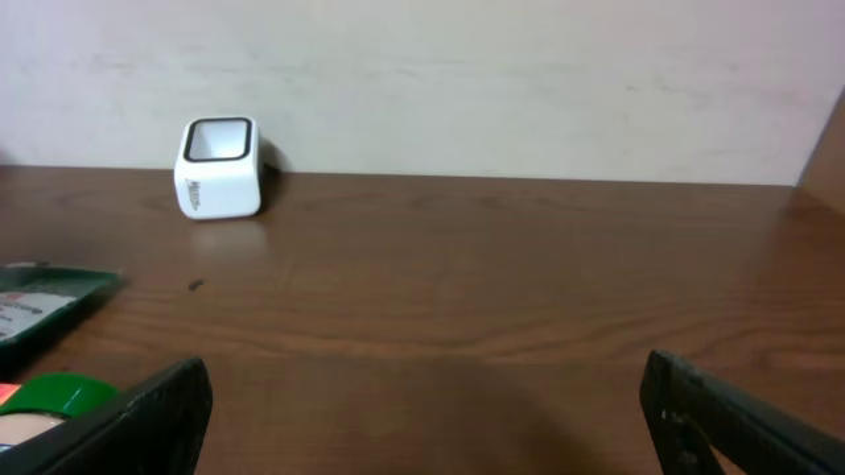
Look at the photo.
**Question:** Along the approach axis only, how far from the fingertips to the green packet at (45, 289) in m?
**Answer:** 0.225 metres.

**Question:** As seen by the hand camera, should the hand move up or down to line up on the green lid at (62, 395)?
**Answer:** Down.

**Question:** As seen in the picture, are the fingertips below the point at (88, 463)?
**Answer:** No.

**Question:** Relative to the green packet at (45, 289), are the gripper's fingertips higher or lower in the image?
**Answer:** Lower.

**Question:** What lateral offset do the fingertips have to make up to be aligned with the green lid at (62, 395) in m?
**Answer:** Left 0.176 metres.

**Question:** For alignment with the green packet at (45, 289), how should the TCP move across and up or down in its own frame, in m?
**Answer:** Left 0.309 metres; down 0.115 metres.

